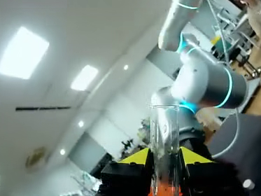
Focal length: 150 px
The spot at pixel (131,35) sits 3.56m from the camera.
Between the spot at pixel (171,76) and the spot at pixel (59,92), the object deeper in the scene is the spot at pixel (171,76).
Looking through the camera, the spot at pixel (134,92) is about 5.32m away.
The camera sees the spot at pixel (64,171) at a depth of 5.07m.
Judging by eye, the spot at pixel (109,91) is 4.95m from the camera.
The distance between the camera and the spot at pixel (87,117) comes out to 4.88m.
